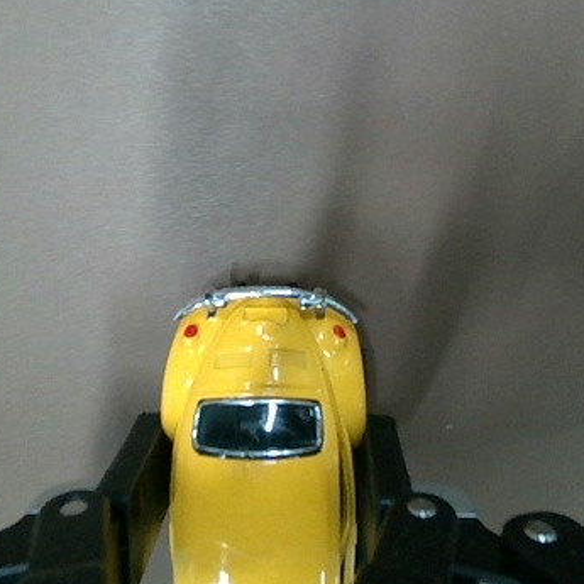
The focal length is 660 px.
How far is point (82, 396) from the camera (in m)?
0.16
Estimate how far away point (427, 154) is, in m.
0.15
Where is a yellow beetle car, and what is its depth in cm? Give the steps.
Position in the image: (264, 373)
Edge pixels: (173, 444), (356, 444)
Size in the image = 356 - 173 = 183 px
Actual size: about 3.7 cm
Distance from the camera = focal length * actual size / size in the image = 660 * 3.7 / 183 = 13.3 cm
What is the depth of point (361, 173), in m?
0.15
